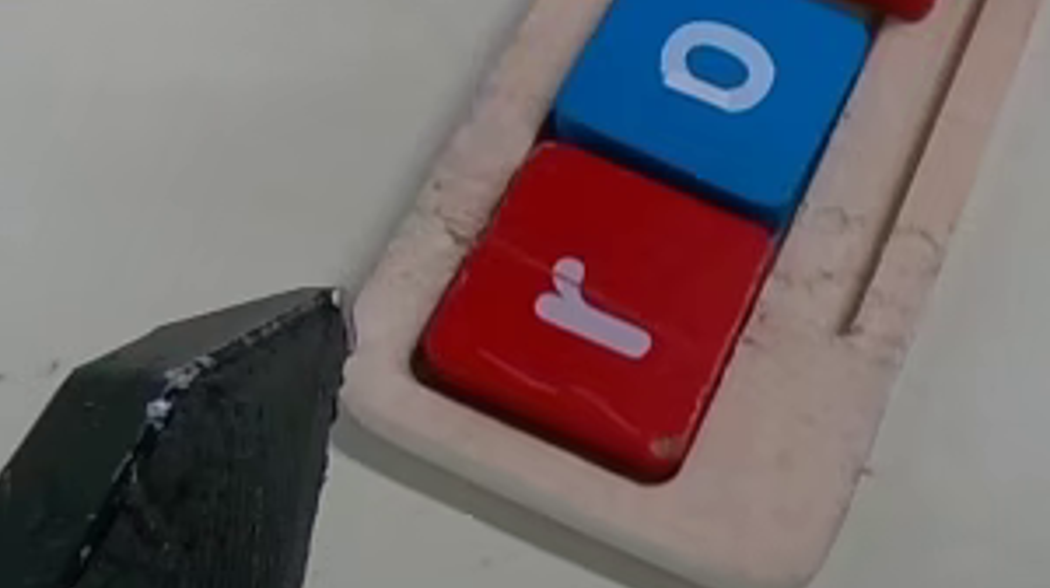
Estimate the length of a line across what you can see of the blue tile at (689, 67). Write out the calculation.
True size ≈ 3.1 cm
Endpoints: (598, 26), (828, 130)
Size in pixels = √((828 - 598)² + (130 - 26)²) = 252 px
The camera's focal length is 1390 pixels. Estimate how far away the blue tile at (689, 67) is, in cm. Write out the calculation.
Distance from the camera = focal length · true size / size in pixels = 1390 · 3.1 / 252 = 17.1 cm
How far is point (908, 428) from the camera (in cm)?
15.8
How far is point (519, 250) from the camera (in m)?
0.156
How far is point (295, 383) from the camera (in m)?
0.093
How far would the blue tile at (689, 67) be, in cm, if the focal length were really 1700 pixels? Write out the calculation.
Distance from the camera = focal length · true size / size in pixels = 1700 · 3.1 / 252 = 20.9 cm
